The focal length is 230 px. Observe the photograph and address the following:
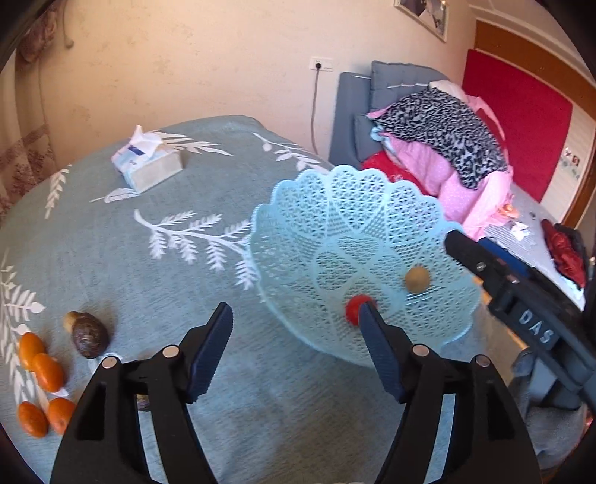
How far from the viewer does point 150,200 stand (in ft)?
0.92

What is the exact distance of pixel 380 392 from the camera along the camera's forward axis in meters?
0.14

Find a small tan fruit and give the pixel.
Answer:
(70, 320)

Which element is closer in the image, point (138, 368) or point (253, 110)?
point (138, 368)

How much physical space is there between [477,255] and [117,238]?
0.36 meters

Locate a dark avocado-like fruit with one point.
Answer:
(89, 335)

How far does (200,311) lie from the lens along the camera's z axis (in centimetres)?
18.4

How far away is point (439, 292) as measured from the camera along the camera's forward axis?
7.41 inches

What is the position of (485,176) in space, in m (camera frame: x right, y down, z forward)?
(0.916, -0.336, 0.782)

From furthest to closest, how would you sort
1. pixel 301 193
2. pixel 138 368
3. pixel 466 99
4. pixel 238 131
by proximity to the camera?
pixel 466 99 > pixel 238 131 > pixel 301 193 > pixel 138 368

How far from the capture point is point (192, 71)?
760mm

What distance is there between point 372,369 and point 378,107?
1596 millimetres

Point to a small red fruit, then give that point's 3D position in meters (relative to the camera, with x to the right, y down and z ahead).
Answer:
(352, 310), at (0.047, 0.053, 0.179)

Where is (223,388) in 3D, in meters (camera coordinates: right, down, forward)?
(-0.054, 0.106, 0.140)

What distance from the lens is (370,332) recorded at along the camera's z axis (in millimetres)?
93

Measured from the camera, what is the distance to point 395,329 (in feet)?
0.28

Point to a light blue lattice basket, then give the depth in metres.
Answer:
[335,208], 0.258 metres

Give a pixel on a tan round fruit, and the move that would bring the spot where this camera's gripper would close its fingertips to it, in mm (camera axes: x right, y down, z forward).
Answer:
(417,279), offset (117, -3, 68)

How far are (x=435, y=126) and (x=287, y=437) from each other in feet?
4.69

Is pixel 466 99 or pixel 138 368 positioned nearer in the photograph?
pixel 138 368

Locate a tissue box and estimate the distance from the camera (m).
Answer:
[147, 163], 0.274 m

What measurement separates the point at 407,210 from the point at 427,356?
214mm

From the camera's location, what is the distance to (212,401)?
0.431 feet
